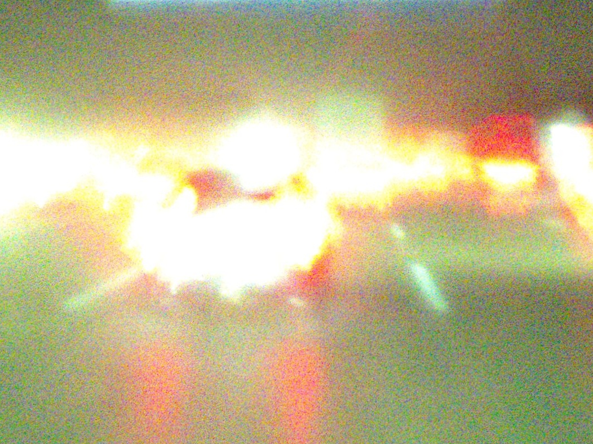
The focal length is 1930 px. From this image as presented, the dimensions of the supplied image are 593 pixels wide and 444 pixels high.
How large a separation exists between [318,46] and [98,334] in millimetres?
28070

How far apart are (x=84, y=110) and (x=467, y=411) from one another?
3298 cm

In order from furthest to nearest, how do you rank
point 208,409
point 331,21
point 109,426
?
point 331,21 > point 208,409 > point 109,426

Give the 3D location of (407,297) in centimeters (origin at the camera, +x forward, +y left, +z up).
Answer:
(4411, -253, -171)

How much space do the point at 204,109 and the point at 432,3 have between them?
5705 mm

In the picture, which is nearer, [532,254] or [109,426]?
[109,426]

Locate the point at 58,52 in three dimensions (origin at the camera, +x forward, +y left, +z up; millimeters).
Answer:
(43869, 5378, 3816)

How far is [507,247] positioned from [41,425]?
33335mm

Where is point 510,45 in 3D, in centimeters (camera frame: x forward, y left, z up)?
(4365, -485, 399)

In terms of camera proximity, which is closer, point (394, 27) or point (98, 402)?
point (98, 402)

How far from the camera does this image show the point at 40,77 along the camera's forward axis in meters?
43.8

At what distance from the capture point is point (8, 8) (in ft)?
143

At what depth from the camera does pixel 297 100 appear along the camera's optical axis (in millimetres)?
44048

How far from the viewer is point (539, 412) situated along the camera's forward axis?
11.6m

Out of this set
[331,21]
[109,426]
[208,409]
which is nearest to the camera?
[109,426]

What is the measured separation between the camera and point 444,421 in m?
11.3

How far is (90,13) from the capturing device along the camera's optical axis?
4381cm

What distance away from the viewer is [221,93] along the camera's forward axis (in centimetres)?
4400

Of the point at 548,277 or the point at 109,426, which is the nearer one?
the point at 109,426

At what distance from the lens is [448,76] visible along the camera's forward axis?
4381 centimetres

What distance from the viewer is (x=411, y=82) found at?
144ft

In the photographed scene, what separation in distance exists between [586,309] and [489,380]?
101ft

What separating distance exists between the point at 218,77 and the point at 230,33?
1.04 m
